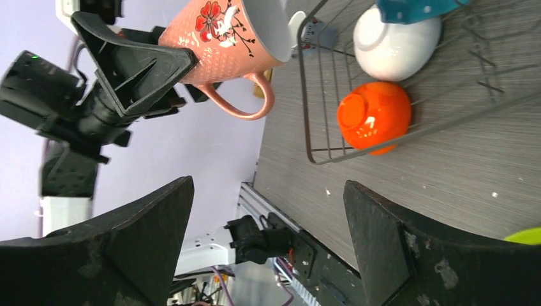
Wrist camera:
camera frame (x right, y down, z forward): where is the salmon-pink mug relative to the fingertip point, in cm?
(-2.5, -10.6, 5.1)

